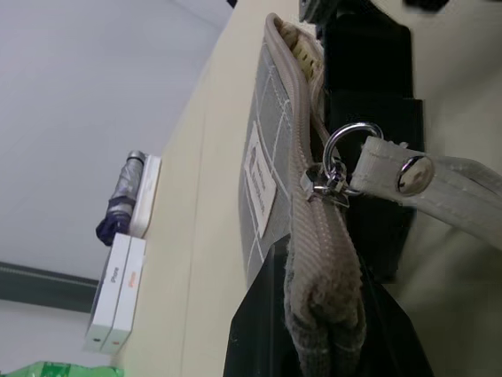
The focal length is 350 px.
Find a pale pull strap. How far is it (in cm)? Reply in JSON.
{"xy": [466, 195], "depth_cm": 6.5}
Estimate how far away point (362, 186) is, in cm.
6.7
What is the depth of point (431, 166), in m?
0.064
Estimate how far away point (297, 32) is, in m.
0.141
